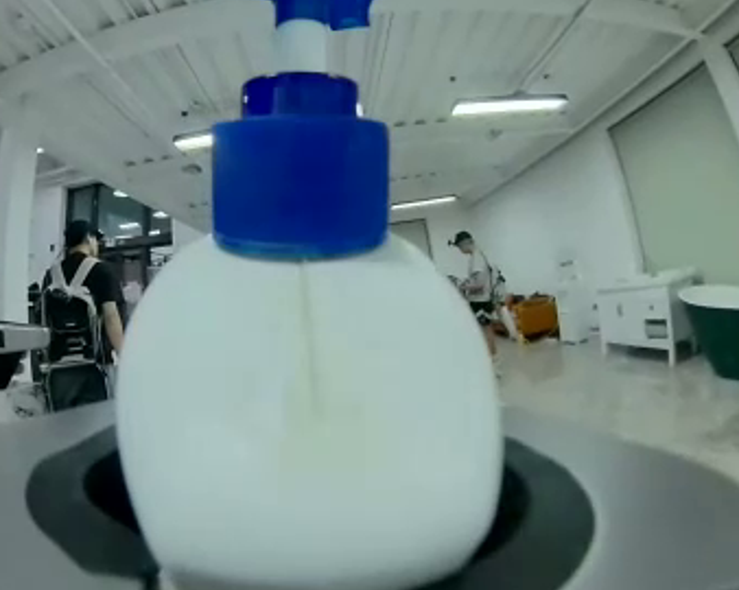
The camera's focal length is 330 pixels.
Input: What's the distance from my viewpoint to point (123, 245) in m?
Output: 6.61 m
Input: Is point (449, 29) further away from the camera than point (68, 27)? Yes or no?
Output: yes
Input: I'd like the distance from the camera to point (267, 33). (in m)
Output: 1.63 m
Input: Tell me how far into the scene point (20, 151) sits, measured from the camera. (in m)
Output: 1.41 m
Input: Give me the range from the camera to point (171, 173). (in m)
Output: 3.36 m
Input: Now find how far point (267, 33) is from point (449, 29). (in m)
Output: 1.31 m
